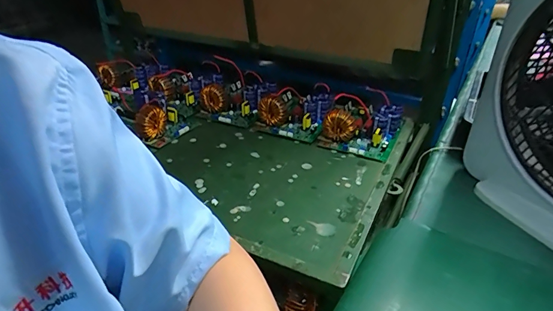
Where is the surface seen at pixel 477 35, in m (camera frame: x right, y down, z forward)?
(0.664, -0.397, 1.252)

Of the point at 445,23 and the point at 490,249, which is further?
the point at 445,23

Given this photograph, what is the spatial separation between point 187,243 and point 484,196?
505 millimetres

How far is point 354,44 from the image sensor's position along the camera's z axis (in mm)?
846

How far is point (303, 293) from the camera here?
18.25 inches

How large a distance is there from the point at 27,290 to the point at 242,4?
0.752 metres

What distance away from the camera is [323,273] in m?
0.456

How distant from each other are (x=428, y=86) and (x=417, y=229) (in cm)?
43.6

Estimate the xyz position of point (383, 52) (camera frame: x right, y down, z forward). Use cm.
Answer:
(22.4, -21.5, 79.2)

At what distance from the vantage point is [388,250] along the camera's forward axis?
0.501 meters

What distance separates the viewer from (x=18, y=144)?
0.207m

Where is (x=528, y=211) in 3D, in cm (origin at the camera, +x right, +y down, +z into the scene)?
(36.9, 8.1, 55.6)

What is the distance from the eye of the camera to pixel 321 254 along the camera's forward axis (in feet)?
1.620

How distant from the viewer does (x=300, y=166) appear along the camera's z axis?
0.677 m

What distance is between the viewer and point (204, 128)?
793 mm

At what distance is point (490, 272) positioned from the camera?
473mm

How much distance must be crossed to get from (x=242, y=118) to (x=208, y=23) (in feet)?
0.780

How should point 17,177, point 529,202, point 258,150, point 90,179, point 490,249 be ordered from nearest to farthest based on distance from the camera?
point 17,177 → point 90,179 → point 490,249 → point 529,202 → point 258,150

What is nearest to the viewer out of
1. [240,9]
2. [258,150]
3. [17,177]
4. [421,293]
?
[17,177]

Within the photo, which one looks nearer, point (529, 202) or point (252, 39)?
point (529, 202)

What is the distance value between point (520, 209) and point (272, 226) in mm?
368

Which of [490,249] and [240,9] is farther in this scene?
[240,9]

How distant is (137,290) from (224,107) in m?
0.614
